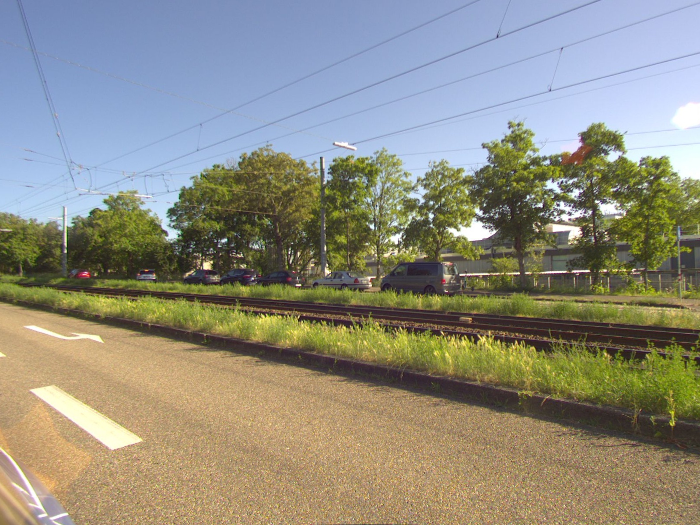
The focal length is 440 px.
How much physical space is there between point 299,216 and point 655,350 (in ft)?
133

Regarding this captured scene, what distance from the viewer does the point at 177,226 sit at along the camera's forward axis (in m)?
49.8

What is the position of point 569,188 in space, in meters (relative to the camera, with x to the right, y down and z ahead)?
(13.08, -4.26, 25.40)

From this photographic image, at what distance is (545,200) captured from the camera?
23017 millimetres

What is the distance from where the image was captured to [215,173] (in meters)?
49.9

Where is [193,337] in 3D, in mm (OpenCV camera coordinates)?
(-3168, 1471, 9027)

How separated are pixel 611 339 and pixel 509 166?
1843cm

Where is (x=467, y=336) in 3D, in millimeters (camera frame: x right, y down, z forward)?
(2474, 1505, 9094)

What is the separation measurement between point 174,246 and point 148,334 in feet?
196

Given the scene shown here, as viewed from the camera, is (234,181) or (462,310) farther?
(234,181)

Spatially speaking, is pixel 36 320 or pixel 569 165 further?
pixel 569 165

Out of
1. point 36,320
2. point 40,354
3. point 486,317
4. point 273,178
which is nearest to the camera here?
point 40,354

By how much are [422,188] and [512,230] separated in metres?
10.8

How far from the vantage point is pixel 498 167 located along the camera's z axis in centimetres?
2654

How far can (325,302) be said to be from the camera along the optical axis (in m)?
18.3

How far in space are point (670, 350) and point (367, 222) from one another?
2907 centimetres

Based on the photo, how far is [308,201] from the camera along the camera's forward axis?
165 ft

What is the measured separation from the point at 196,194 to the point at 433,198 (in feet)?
84.5

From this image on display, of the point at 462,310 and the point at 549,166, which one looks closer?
the point at 462,310

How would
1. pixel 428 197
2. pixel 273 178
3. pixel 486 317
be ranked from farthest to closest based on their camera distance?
pixel 273 178 > pixel 428 197 > pixel 486 317

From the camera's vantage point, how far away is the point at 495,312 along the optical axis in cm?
1319

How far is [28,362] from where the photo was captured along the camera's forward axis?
23.8 ft

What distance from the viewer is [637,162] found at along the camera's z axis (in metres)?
21.9
